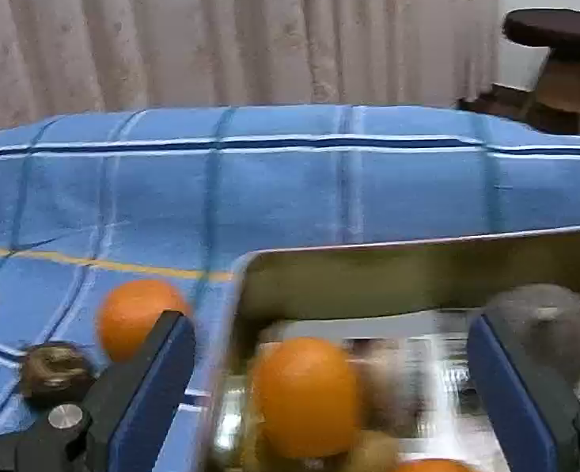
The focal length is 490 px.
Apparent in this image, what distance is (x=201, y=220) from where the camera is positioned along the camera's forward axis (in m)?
0.277

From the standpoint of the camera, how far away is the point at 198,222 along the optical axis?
27.8 centimetres

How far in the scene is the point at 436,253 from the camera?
7.91 inches

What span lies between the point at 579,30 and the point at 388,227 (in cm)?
176.0

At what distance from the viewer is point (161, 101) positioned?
1.174 m

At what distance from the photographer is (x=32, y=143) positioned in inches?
12.88

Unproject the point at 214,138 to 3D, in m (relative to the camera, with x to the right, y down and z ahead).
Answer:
(-0.046, -0.058, 0.287)

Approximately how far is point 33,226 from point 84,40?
0.743 m

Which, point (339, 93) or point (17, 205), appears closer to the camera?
point (17, 205)

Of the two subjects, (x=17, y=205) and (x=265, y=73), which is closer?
(x=17, y=205)

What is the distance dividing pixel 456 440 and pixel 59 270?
242 mm

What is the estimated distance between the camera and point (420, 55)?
181.0 cm

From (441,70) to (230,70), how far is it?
110.1cm

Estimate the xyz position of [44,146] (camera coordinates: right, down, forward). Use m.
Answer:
(-0.182, -0.061, 0.322)

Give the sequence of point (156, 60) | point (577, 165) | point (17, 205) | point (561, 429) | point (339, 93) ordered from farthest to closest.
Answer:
point (339, 93)
point (156, 60)
point (17, 205)
point (577, 165)
point (561, 429)

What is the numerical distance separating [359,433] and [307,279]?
3.28 inches

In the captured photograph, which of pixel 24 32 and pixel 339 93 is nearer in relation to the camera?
pixel 24 32

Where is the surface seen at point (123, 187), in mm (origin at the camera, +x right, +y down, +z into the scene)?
(-107, -29, 296)

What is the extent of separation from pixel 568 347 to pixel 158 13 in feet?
3.755

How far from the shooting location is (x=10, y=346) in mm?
233

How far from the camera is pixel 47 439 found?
0.071 m

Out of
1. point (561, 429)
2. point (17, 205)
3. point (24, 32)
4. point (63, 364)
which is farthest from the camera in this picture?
point (24, 32)

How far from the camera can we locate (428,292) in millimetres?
216
